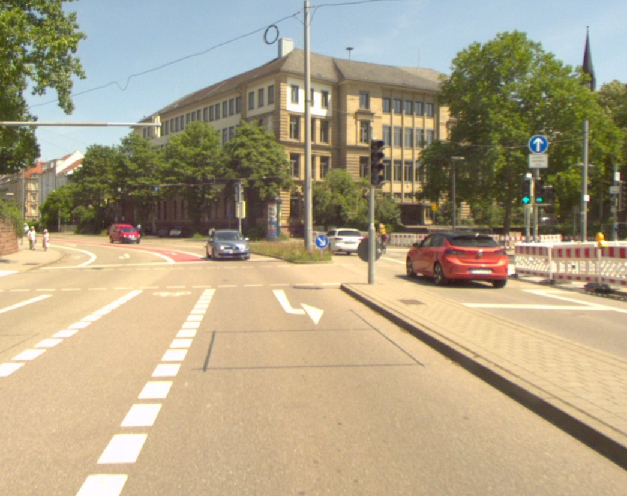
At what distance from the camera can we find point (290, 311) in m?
10.6

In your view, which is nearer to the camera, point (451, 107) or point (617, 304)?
point (617, 304)

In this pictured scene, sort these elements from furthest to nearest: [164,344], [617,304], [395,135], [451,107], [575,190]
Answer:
[395,135] > [451,107] > [575,190] > [617,304] > [164,344]

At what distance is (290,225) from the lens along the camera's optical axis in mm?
64367

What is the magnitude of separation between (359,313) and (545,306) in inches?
166

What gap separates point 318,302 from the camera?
1194 centimetres

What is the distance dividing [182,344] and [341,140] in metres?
63.7

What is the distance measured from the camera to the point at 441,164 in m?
57.0

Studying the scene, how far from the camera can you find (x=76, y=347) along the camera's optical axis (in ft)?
24.6

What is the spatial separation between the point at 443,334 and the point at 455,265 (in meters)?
6.13

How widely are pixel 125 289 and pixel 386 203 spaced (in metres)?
43.4

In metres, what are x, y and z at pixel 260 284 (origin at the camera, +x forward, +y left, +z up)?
(15.61, 1.62, -1.04)

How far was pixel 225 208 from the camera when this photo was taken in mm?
73226

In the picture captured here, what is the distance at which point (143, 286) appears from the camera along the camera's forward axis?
50.3 feet

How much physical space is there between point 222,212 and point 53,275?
54.7 meters

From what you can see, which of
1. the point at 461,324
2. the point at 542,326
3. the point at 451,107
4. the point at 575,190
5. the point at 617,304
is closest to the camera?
the point at 461,324

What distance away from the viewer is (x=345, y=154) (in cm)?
6843

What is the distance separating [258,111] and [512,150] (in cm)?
3024

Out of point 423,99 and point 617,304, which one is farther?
point 423,99

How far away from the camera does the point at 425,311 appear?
986 centimetres

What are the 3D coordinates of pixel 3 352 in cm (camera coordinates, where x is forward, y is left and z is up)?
(716, 437, -147)

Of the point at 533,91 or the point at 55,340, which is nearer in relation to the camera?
the point at 55,340

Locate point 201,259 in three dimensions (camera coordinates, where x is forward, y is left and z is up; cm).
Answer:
(2725, 586, -60)
